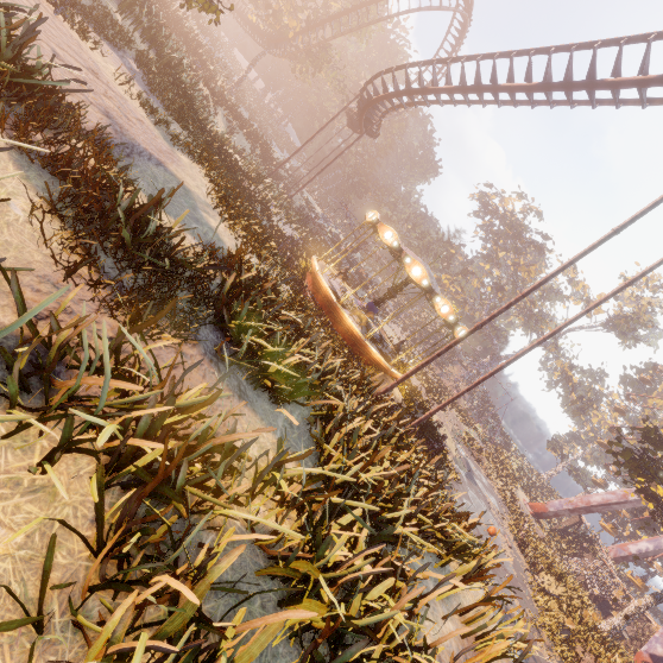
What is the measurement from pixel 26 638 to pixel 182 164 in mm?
10975

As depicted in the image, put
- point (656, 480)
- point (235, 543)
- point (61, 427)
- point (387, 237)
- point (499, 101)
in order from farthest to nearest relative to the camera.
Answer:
point (656, 480) > point (499, 101) > point (387, 237) > point (235, 543) > point (61, 427)

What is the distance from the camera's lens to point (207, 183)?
38.4ft

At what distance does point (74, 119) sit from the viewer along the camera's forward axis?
21.9 ft

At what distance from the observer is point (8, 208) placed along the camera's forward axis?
4291mm

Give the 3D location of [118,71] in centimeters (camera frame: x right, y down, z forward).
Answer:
(-638, -779, 1123)

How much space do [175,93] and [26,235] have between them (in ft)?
49.4

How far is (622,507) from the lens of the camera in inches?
1425

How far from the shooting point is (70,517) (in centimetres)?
291

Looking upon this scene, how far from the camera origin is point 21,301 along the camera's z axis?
132 inches

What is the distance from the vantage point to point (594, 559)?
35.7 metres

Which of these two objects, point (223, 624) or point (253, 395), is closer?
point (223, 624)

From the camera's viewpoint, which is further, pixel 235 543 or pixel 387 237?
pixel 387 237

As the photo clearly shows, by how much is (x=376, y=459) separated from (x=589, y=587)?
4095cm

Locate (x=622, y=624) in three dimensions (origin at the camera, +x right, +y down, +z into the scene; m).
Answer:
(16.53, 16.61, 21.94)

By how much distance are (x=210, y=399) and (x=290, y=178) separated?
4335 centimetres

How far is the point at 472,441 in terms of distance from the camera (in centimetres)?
3775

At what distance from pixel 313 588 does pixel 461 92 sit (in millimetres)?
21623

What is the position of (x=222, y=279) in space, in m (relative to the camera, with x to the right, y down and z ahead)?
(-1.93, -0.93, 6.76)

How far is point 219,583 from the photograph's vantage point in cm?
333

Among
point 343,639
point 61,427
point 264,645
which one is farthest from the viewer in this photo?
point 343,639

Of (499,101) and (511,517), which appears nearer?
(499,101)

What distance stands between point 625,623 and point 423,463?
2325cm
